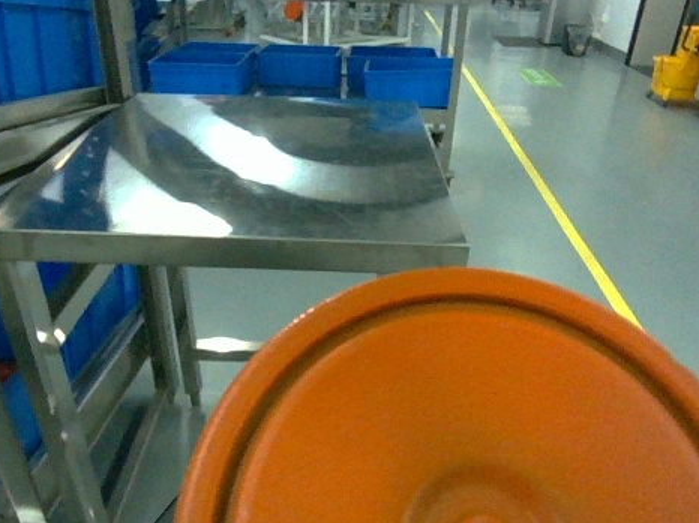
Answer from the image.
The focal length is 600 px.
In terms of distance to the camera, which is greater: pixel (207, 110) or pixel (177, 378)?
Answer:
Ranking pixel (207, 110) and pixel (177, 378) by depth, the farther comes out as pixel (177, 378).
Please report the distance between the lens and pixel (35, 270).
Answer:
The distance from the camera to pixel (35, 270) is 68.5 cm.
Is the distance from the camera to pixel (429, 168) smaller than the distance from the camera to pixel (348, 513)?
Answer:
no
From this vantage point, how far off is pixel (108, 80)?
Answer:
The camera is separated from pixel (108, 80) by 110.4 cm.
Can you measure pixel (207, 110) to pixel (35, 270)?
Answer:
The segment joining pixel (207, 110) and pixel (35, 270) has a length of 49.6 cm.
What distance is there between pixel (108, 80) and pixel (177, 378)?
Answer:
Pixel (108, 80) and pixel (177, 378) sit about 74.1 cm from each other.
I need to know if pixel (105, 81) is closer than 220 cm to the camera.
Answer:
yes
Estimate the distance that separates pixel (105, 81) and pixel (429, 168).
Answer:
The Euclidean distance from pixel (105, 81) to pixel (429, 168) measures 64.9 cm.
